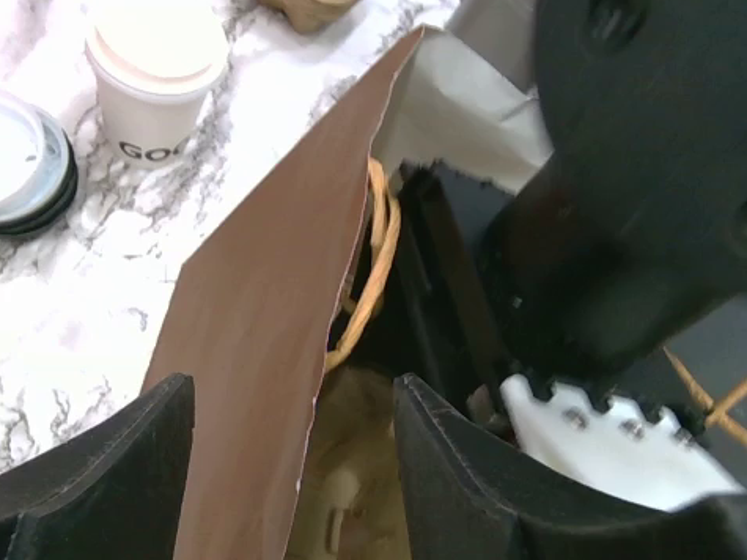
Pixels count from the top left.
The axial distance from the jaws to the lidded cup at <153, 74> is 26.9 cm.
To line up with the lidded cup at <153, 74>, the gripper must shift left.
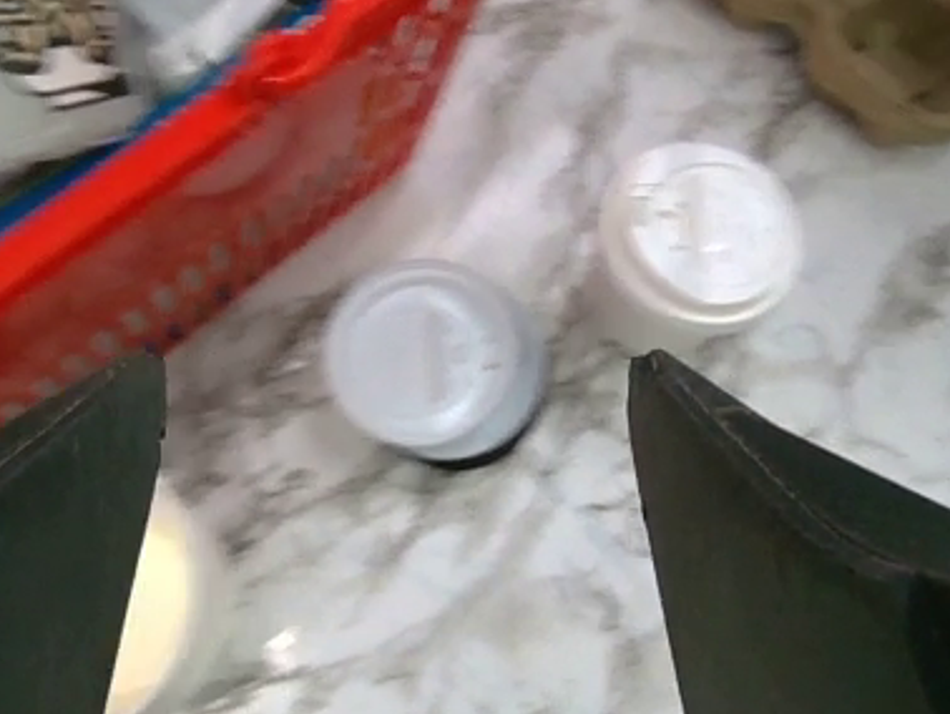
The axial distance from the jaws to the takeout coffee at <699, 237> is 19.4 cm.
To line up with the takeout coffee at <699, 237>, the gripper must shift right.
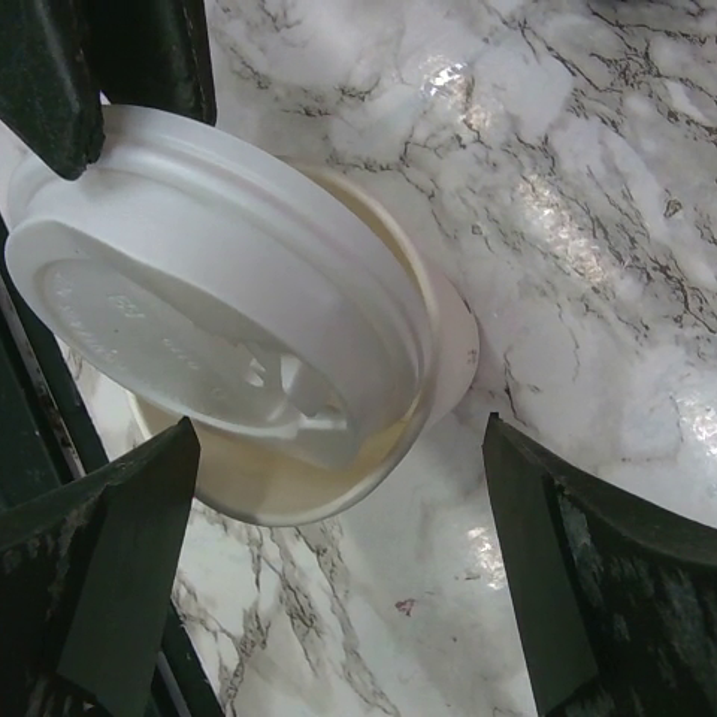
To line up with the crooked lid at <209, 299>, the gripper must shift left.
